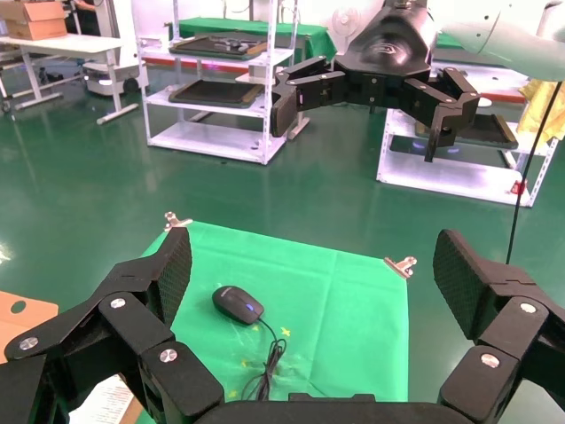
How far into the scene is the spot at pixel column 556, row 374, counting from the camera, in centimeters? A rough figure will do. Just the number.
10
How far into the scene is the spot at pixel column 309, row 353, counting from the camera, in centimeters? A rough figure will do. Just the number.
68
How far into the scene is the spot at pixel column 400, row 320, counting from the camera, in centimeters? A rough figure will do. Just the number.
76
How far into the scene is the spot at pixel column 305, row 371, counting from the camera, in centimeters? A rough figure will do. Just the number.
65
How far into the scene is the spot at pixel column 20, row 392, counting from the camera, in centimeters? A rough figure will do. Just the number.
8
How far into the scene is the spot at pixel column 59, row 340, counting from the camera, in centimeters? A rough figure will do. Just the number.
9
